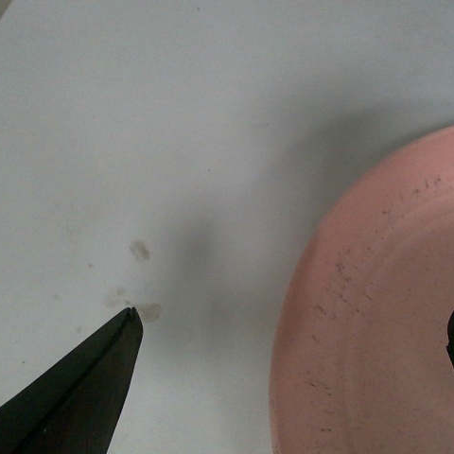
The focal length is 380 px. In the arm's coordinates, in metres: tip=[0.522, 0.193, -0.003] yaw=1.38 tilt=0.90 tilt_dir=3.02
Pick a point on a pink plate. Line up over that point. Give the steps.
Pink plate: pixel (445, 229)
Going straight down, the gripper lands at: (282, 328)
Offset right in the picture: about 0.074 m
Offset up in the picture: about 0.047 m
Picture right, in the arm's axes = (cos(yaw), sin(yaw)) = (cos(1.38), sin(1.38)) = (0.190, 0.982)
Picture up, in the arm's axes = (-sin(yaw), cos(yaw)) = (-0.982, 0.190)
Move = offset right * picture right + offset up * picture up = 0.074 * (0.190, 0.982) + 0.047 * (-0.982, 0.190) = (-0.032, 0.082) m
New position = tip + move = (0.522, 0.193) + (-0.032, 0.082) = (0.490, 0.275) m
Length of the move = sqrt((-0.032)^2 + 0.082^2) = 0.088 m
Lined up to begin with (within 0.02 m)? 0.088 >= 0.02, so no
